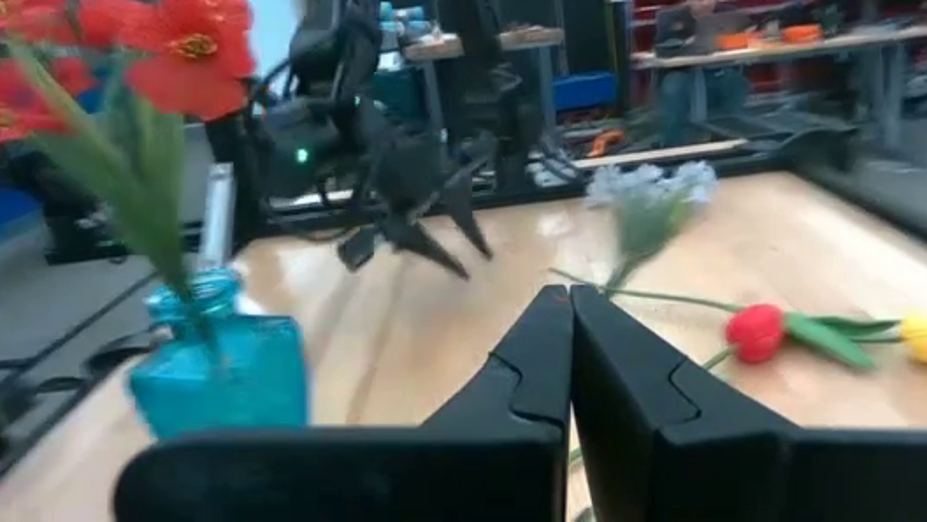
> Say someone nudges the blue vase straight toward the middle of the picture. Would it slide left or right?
right
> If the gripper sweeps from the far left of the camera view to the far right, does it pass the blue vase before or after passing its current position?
before
